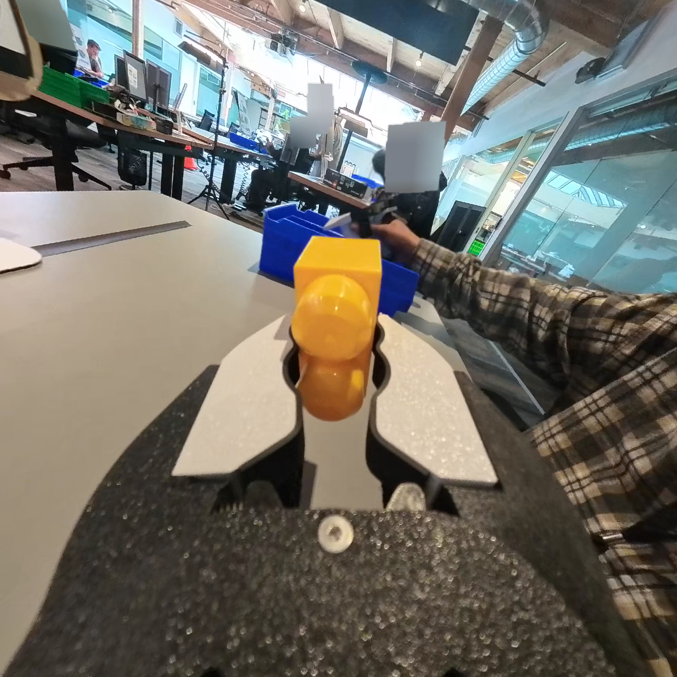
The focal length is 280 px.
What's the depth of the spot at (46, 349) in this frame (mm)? Roughly 225 mm.
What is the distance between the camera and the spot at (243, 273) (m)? Estimated at 0.481 m.
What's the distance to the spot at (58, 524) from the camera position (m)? Approximately 0.144 m.
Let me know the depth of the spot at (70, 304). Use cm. It's 27.5 cm away.
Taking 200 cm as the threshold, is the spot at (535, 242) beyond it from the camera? Yes
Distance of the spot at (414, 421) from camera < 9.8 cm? Yes
